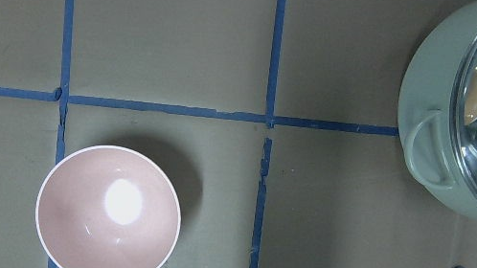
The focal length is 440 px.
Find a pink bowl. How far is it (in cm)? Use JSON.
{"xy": [106, 204], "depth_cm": 51.7}
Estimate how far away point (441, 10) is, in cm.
50.2
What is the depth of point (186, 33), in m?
0.506
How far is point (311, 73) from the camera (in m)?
0.510
